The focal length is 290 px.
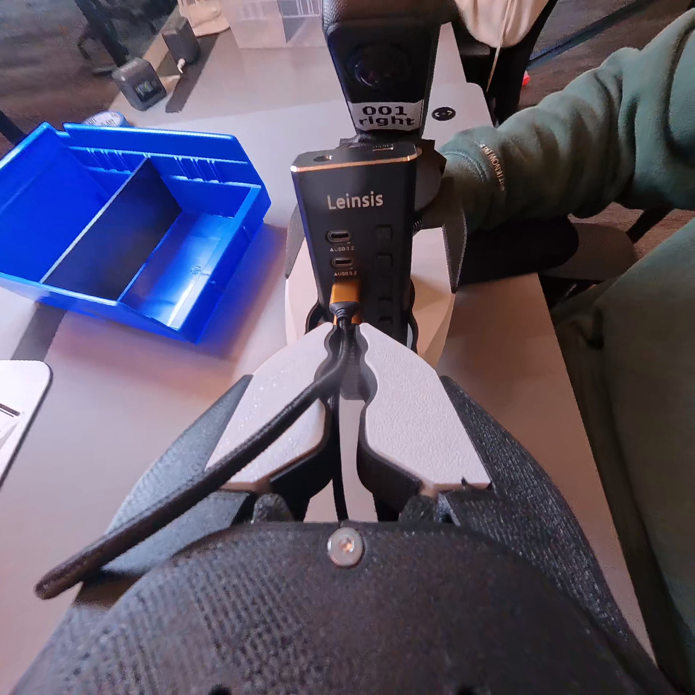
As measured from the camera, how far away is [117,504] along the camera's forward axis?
26.4 centimetres

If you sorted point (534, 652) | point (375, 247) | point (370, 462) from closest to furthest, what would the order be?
point (534, 652), point (370, 462), point (375, 247)

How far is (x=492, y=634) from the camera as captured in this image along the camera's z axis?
0.041 meters

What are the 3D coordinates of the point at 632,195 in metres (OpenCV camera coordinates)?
(0.288, -0.153, 0.294)

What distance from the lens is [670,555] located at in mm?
191

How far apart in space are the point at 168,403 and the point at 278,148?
0.408m

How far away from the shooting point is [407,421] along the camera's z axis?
0.079 metres

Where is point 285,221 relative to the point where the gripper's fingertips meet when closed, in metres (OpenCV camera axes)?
(-0.082, -0.159, 0.245)

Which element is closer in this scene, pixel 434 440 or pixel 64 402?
pixel 434 440

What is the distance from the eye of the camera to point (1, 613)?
0.786 feet

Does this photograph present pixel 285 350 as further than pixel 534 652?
Yes

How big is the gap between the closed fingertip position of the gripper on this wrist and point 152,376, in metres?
0.275

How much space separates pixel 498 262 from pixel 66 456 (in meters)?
0.478

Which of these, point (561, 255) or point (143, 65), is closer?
point (561, 255)

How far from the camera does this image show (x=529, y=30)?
618mm

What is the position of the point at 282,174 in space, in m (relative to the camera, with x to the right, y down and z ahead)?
(-0.095, -0.255, 0.430)

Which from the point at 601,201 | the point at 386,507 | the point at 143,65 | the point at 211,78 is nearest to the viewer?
the point at 386,507

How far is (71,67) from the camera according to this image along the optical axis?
2.520 meters

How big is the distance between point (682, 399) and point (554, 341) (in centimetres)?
9.4

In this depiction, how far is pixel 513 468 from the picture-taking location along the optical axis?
67 mm

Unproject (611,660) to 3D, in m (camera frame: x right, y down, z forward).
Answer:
(0.036, 0.042, 0.040)

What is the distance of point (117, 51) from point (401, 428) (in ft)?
12.137

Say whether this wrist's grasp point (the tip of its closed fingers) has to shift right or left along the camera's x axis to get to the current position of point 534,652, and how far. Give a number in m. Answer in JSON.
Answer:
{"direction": "right", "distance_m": 0.026}

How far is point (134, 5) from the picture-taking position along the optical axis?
2.822m

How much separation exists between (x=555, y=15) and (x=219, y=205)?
297.3cm

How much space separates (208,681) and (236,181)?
0.409m

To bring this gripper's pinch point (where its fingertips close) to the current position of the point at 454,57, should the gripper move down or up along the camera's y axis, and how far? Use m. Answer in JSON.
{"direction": "up", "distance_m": 0.544}
